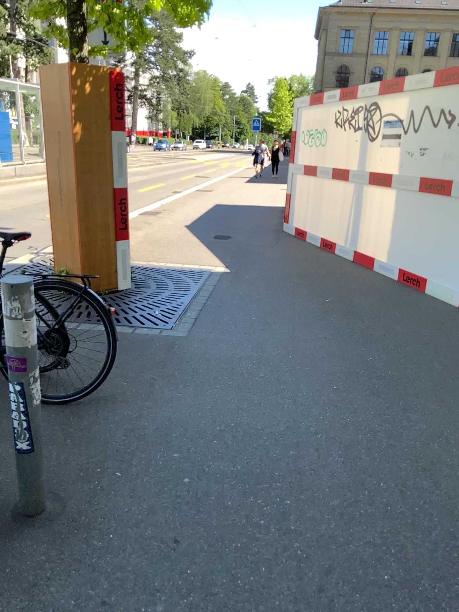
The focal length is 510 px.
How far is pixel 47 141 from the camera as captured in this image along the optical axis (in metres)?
4.63

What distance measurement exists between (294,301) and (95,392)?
92.4 inches

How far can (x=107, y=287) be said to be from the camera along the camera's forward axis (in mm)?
4969

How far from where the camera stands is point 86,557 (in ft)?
5.93

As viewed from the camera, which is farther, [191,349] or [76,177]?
[76,177]

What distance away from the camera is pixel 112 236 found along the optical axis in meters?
4.93

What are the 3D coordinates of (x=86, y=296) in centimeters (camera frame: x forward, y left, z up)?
(287, 82, 4)

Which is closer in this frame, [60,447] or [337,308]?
[60,447]

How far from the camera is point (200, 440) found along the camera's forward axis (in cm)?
255

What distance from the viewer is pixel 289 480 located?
2.25 metres

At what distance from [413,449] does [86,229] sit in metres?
3.46

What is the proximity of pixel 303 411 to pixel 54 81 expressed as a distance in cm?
355

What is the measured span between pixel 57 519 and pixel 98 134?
3.41m

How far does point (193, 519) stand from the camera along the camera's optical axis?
2.01 metres

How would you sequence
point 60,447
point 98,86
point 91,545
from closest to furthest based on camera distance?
point 91,545
point 60,447
point 98,86

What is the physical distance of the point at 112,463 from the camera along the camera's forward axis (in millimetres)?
2326

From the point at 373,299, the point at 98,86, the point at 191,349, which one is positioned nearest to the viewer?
the point at 191,349

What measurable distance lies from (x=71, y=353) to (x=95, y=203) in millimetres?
1868

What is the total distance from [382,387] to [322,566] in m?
1.52

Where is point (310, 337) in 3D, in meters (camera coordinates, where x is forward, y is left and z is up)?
(3.93, -0.62, -0.25)

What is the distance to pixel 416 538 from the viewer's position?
194 centimetres

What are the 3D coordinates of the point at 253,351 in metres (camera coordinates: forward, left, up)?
(3.64, -0.16, -0.34)

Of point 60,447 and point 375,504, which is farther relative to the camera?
point 60,447
